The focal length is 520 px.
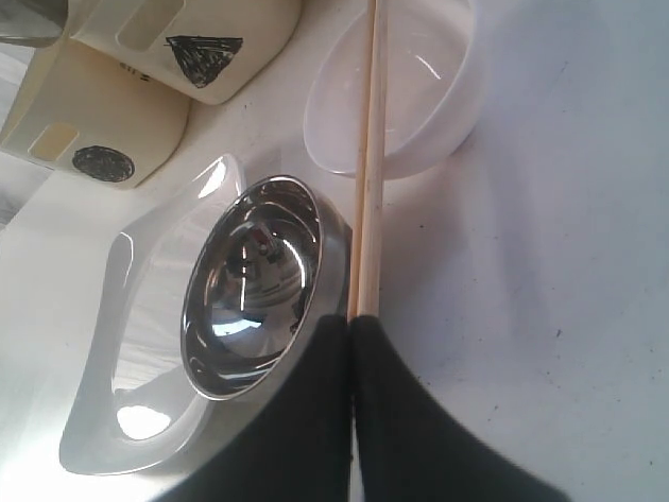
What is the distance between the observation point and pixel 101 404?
0.440 meters

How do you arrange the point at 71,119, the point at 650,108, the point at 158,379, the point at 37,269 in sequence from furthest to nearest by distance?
the point at 37,269 > the point at 71,119 > the point at 158,379 > the point at 650,108

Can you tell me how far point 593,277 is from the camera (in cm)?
21.6

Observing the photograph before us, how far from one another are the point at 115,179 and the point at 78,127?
0.098 m

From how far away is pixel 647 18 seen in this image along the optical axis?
9.55 inches

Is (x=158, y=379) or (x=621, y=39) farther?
(x=158, y=379)

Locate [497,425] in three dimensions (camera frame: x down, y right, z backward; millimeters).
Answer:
(72, 67, -221)

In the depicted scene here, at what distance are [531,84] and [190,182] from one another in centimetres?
36.6

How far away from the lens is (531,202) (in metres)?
0.249

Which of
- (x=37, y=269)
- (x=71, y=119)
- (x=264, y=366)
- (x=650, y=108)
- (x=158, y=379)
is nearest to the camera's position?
(x=650, y=108)

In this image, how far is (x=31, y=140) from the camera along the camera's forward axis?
56.1cm

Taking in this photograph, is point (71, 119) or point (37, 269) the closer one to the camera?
point (71, 119)

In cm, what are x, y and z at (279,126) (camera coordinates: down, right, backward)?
(-11.1, -4.9, -46.4)

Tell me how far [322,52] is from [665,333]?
14.43 inches

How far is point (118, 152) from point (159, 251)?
17.2cm

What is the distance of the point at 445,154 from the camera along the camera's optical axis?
0.892ft

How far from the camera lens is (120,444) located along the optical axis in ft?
1.300

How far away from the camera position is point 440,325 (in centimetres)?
25.9

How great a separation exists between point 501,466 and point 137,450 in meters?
0.367

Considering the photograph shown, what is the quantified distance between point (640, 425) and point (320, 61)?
37.6 centimetres

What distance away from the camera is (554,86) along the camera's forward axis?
0.869 feet

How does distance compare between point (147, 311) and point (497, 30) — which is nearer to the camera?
point (497, 30)

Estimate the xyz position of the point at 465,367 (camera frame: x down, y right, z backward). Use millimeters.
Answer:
(53, 59, -240)
